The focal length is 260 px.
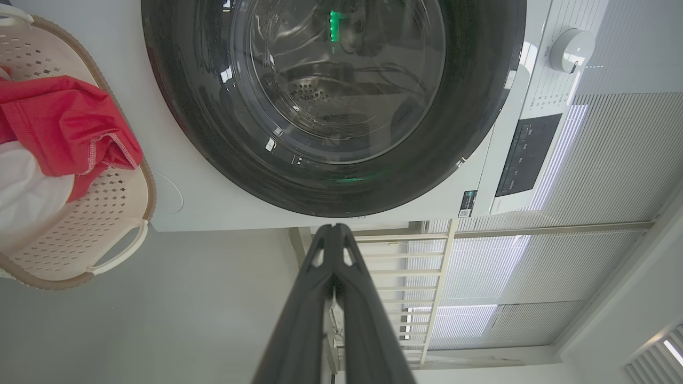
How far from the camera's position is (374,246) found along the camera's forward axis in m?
1.856

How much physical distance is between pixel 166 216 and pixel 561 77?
2.415 feet

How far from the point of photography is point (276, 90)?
1.421 feet

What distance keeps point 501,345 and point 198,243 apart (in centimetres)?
288.1

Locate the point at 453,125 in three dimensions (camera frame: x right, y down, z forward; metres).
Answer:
(0.169, -0.121, 0.392)

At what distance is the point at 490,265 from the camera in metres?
1.882

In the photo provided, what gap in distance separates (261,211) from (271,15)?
1.081 feet

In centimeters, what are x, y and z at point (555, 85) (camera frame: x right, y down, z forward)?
(30.8, -17.3, 36.1)

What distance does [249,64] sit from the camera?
1.305ft

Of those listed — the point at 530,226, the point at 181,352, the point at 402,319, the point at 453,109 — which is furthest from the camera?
the point at 402,319

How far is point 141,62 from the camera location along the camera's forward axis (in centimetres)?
39.3

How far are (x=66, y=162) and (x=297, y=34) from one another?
35.9 centimetres

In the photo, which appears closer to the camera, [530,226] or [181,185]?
[181,185]

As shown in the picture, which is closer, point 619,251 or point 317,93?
point 317,93

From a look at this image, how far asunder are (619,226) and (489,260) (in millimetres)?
826

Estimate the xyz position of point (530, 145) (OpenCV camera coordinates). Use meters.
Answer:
(0.304, -0.096, 0.411)

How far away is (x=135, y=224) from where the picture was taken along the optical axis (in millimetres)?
434

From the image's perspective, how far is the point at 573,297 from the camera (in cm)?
200.8

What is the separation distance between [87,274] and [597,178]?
214.5cm

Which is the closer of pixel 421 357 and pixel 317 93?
pixel 317 93

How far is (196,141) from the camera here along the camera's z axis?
1.353 feet

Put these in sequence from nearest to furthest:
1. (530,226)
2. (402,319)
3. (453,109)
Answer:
(453,109) < (530,226) < (402,319)

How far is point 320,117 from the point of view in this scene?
46.3 centimetres
